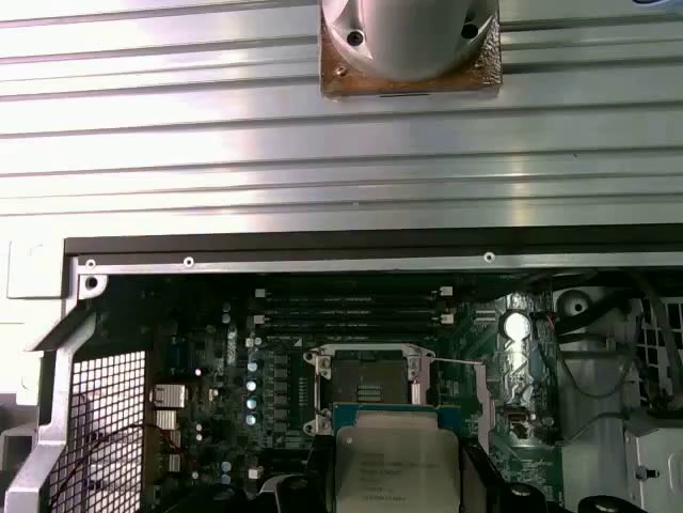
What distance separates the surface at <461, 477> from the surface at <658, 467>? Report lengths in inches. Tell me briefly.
I get 8.3 inches.

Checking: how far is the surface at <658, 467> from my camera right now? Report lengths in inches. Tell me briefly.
Depth: 10.3 inches.

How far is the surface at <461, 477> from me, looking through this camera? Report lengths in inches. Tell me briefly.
Looks like 5.4 inches.

